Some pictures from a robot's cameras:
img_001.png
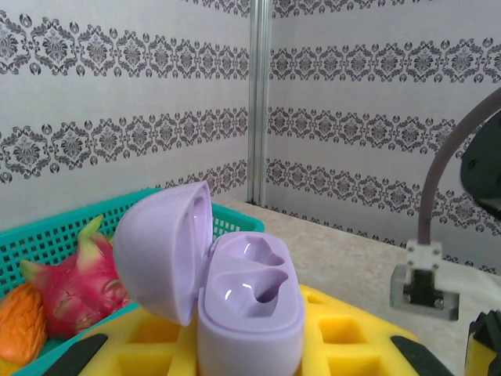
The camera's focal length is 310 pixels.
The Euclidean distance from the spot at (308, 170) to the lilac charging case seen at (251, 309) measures 720 mm.
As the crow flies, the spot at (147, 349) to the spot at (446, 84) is 661 mm.
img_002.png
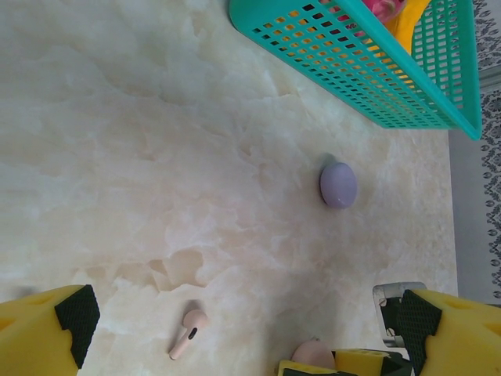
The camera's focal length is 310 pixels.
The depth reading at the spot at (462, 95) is 383 mm.
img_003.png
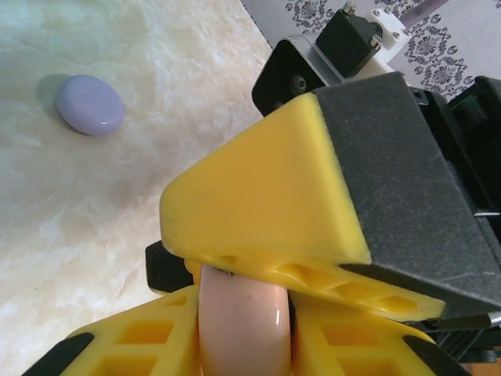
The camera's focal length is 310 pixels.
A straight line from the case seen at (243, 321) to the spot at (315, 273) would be 19 mm long.
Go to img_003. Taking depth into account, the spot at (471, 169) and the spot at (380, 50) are 77 mm apart.
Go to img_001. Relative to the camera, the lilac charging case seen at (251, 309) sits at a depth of 64 mm.
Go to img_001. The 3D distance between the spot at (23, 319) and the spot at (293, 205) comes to 619 mm.
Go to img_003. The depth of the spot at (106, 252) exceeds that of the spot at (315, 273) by 158 mm.
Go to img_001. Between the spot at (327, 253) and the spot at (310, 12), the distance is 510 mm.
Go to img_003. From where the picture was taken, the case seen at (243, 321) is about 65 mm away.
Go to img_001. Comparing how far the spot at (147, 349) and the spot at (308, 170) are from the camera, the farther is the spot at (308, 170).
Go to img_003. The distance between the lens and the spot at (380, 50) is 134 mm.
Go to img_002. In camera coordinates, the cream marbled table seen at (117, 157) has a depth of 188 mm.
